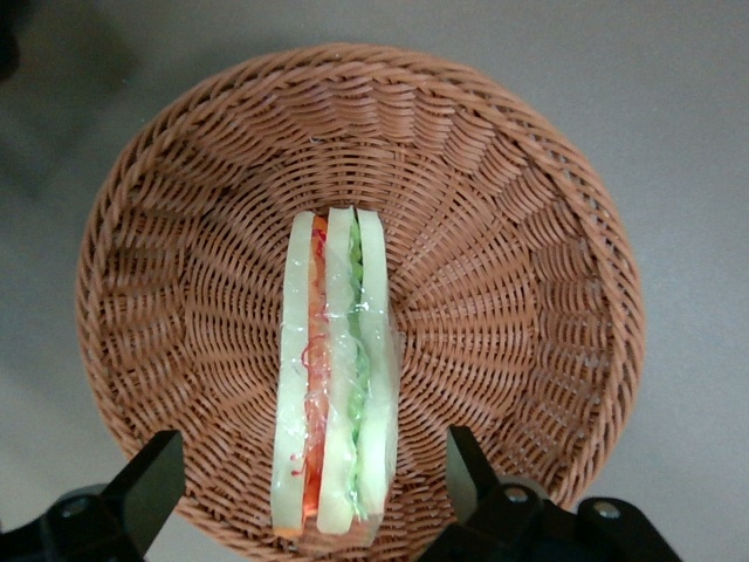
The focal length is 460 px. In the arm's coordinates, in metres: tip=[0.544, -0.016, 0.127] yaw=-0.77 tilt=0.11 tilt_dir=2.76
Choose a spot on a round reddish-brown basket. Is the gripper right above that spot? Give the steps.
Round reddish-brown basket: at (516, 297)
Where the gripper would land: (352, 405)
Error right in the picture ≈ 0.082 m
Error up in the picture ≈ 0.025 m
Picture right, in the arm's axes = (cos(yaw), sin(yaw)) = (cos(-0.77), sin(-0.77)) = (0.718, -0.696)
Picture up, in the arm's axes = (-sin(yaw), cos(yaw)) = (0.696, 0.718)
Move = error right * picture right + error up * picture up = 0.082 * (0.718, -0.696) + 0.025 * (0.696, 0.718) = (0.076, -0.039) m
New position = tip + move = (0.544, -0.016) + (0.076, -0.039) = (0.620, -0.055) m
Distance to move = sqrt(0.076^2 + (-0.039)^2) = 0.085 m
Lined up (within 0.02 m)? 0.085 >= 0.02, so no
